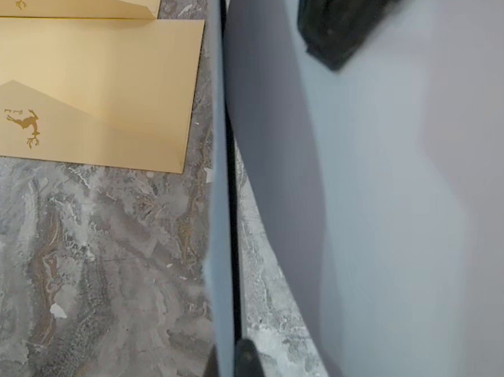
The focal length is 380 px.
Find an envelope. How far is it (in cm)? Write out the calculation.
Pixel: (61, 89)
Opposite edges: (50, 159), (63, 19)
Apparent size = sqrt((63 - 50)^2 + (159 - 19)^2) = 141 px
True size ≈ 10.7 cm
Depth = focal length * true size / apparent size = 380 * 10.7 / 141 = 28.8 cm
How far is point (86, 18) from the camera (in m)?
0.301
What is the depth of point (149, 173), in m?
0.259
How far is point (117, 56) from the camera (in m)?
0.287
